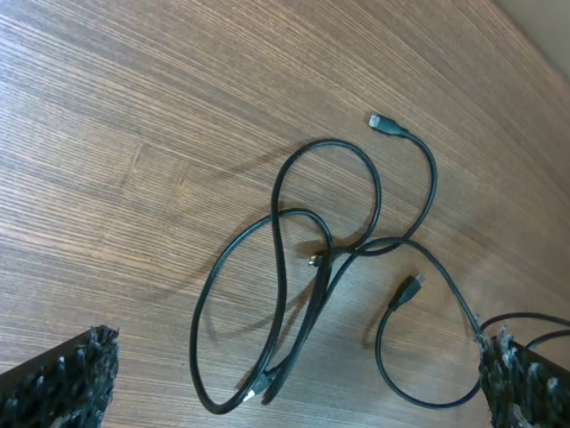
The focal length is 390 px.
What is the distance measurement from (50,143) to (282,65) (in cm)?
18.3

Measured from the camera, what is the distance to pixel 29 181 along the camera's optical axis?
0.889ft

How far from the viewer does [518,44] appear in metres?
0.419

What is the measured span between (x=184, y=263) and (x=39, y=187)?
0.381 ft

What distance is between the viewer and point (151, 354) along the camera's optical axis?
0.326 meters

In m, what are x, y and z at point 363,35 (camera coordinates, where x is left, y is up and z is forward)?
(-0.072, 0.162, 0.345)

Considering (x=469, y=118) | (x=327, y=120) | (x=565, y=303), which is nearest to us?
(x=327, y=120)

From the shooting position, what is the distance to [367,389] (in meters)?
0.428

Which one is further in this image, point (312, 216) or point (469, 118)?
point (469, 118)

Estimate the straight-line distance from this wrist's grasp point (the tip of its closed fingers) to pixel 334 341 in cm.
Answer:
32.2

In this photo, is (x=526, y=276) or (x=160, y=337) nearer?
(x=160, y=337)

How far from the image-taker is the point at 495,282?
480 mm

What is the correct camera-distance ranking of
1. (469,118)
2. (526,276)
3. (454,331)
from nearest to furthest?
(469,118) → (454,331) → (526,276)

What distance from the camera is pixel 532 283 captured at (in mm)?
510

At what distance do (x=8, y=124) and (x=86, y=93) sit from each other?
0.052 m

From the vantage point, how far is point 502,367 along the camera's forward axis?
0.084m

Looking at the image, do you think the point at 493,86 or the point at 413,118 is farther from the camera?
the point at 493,86

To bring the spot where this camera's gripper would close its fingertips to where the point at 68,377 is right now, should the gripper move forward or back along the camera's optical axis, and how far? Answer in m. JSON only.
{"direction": "back", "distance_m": 0.017}

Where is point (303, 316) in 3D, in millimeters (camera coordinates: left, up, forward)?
(-18, -101, 376)

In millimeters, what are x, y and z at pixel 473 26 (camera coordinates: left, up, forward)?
(-197, 196, 390)

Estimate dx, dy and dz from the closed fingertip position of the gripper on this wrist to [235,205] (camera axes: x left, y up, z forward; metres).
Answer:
(0.045, 0.041, 0.234)

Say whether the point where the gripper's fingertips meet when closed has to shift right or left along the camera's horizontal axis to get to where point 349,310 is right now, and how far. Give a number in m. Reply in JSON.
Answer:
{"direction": "right", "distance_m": 0.063}

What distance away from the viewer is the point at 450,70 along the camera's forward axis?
0.389 meters

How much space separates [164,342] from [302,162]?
0.638ft

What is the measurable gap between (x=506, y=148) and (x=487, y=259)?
0.452ft

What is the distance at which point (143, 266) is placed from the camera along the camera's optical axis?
31.0 centimetres

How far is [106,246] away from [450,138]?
34.9cm
